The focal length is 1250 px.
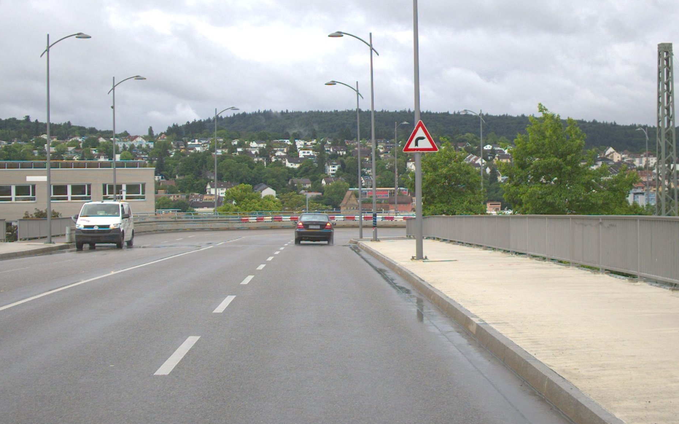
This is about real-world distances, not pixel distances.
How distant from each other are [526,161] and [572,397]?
152ft

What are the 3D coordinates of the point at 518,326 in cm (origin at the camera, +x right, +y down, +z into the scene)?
(187, 119, 1303)

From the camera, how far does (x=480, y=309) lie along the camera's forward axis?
15.2 metres

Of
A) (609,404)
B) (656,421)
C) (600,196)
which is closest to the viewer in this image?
(656,421)

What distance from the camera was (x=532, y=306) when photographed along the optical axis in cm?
1524

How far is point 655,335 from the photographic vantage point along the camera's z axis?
39.1ft

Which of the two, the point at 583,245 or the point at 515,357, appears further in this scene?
the point at 583,245

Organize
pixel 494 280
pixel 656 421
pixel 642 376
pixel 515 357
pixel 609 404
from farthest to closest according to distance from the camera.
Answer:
pixel 494 280, pixel 515 357, pixel 642 376, pixel 609 404, pixel 656 421

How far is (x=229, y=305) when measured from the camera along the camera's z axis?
17.4 metres

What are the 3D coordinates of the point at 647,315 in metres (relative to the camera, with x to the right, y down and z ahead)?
(3.36, 1.13, 13.64)

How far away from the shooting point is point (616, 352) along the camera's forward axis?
10802mm

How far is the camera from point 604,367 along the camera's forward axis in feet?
32.2

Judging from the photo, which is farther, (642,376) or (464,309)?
(464,309)

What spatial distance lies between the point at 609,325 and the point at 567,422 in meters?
4.64

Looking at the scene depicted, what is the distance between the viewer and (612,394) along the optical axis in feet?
28.2

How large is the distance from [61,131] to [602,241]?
34.0m

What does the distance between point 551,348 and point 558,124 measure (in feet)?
145

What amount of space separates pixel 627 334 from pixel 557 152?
1655 inches

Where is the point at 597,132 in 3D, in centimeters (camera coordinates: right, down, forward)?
(1131, -346, 5476)

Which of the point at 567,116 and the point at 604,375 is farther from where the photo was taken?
the point at 567,116

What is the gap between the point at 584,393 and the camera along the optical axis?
29.1 feet

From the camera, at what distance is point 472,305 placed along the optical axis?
15859 millimetres

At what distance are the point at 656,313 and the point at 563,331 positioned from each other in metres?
1.98
